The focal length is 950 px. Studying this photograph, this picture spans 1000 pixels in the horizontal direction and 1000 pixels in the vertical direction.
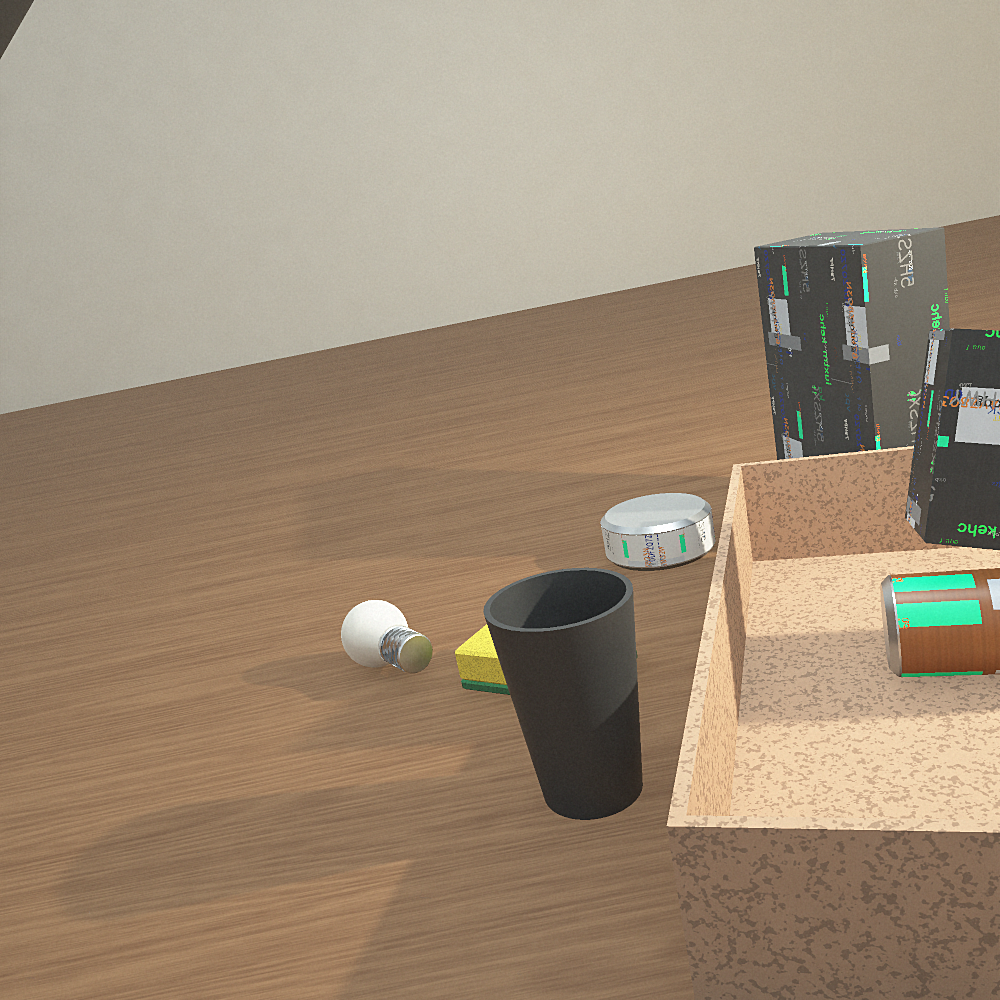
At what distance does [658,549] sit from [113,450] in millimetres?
1339

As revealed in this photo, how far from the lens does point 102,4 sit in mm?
2523

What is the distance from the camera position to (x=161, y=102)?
2.596m

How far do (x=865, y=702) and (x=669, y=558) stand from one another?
23.2cm

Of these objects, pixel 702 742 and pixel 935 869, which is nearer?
pixel 935 869

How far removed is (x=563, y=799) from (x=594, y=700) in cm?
5.7

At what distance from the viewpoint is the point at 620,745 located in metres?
0.426

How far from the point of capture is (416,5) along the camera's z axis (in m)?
2.569

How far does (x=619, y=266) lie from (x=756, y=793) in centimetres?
251.5

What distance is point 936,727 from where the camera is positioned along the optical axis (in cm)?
44.8

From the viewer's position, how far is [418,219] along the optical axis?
2.721 metres

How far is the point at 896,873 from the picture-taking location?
0.286m

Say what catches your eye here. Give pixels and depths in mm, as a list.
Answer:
- cup (574, 685): 408 mm
- box (849, 336): 642 mm

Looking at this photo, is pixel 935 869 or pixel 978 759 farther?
pixel 978 759

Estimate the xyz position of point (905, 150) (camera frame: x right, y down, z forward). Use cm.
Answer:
(117.9, -101.6, 275.0)

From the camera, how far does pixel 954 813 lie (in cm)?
38.9

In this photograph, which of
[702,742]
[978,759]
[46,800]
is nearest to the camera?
[702,742]

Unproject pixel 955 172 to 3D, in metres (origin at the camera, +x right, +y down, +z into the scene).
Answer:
(1.337, -0.961, 2.775)
